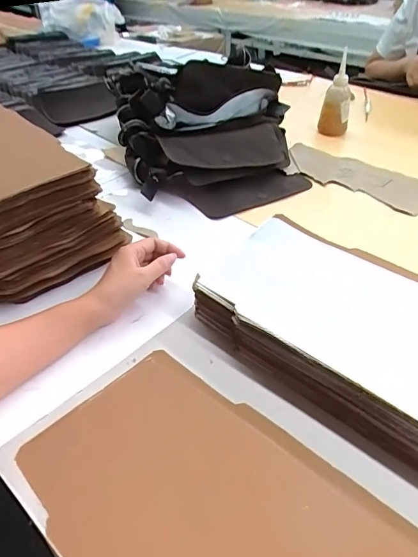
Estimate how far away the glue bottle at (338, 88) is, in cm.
91.2
